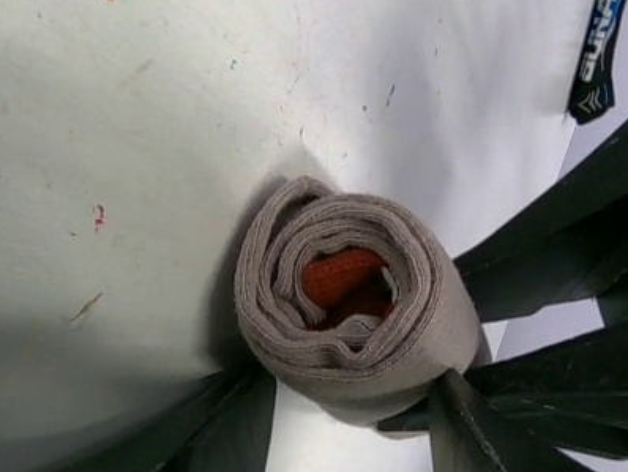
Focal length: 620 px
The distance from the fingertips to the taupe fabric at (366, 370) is 31 millimetres.
